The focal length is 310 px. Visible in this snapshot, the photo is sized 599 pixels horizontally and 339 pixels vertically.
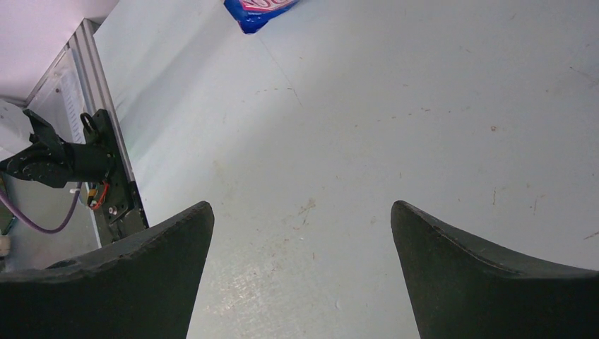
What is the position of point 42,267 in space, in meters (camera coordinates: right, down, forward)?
(-0.538, 0.202, 0.623)

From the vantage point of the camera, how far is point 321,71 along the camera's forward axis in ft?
1.120

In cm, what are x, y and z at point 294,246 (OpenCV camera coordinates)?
(-0.9, 8.7, 34.5)

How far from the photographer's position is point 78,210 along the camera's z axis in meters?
0.567

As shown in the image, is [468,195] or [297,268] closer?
[468,195]

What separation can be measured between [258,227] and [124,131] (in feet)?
1.045

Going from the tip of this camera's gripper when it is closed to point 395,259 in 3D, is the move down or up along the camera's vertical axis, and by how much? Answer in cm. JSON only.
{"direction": "down", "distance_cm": 6.8}

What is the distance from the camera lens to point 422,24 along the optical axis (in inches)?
11.50

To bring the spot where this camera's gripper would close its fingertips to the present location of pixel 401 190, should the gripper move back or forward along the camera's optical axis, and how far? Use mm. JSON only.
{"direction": "forward", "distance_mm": 143}

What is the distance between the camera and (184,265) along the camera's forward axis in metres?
0.114

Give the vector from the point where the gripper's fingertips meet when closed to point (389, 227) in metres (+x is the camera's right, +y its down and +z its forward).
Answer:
(0.086, 0.038, 0.147)

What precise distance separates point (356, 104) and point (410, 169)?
8.8 centimetres

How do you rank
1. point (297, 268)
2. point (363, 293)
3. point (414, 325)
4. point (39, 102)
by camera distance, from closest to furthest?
point (414, 325), point (363, 293), point (297, 268), point (39, 102)

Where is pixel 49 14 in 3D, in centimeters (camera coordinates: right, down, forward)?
(-48.0, -29.5, 57.1)

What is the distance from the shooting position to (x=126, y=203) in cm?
48.3

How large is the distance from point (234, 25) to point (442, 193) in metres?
0.335

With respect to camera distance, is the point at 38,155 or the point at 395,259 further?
the point at 38,155

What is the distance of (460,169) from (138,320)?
0.876 feet

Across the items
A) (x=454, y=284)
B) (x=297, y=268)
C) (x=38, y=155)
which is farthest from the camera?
(x=38, y=155)

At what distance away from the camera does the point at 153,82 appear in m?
0.486

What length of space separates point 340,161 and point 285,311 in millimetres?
182

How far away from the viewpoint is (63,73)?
625 mm

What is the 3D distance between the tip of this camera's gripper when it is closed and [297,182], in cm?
19.9

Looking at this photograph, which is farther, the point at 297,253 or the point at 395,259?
the point at 297,253

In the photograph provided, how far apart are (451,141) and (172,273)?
25.5cm

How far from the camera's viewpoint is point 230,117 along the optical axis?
401 millimetres

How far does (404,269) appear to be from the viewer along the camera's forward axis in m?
0.130
